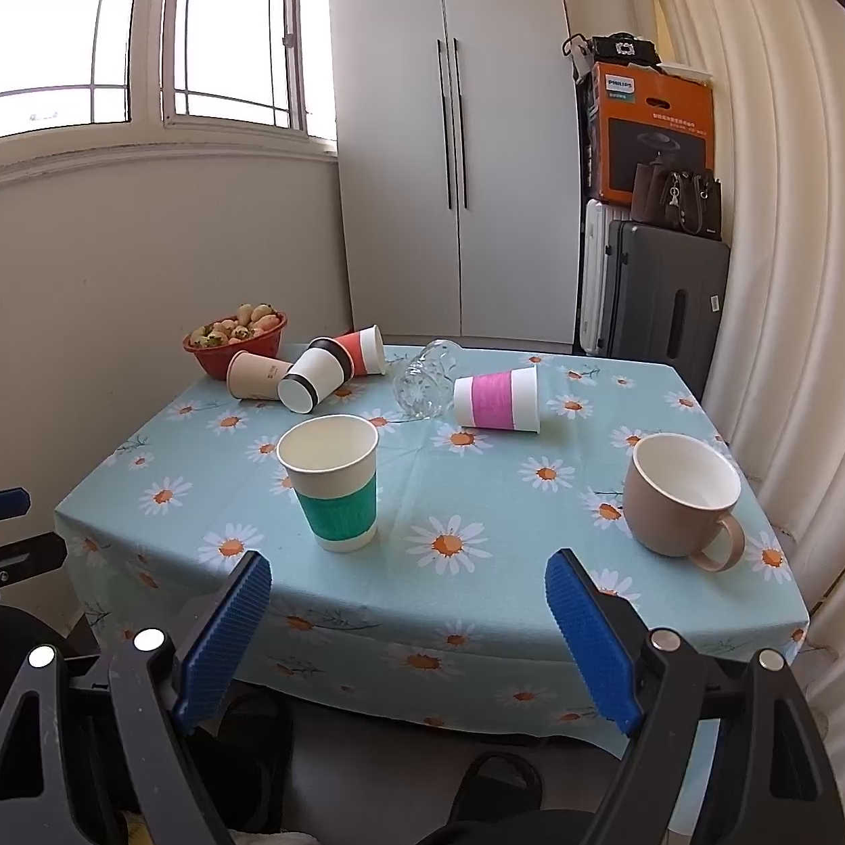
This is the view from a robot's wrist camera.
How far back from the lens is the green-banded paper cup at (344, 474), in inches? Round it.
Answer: Approx. 11 inches
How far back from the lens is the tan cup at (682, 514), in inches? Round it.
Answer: Approx. 10 inches
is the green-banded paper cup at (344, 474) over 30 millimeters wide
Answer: Yes
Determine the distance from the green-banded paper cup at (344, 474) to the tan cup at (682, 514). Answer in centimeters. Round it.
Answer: Approx. 24 centimeters
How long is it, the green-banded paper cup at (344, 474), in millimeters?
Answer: Approx. 106 millimeters
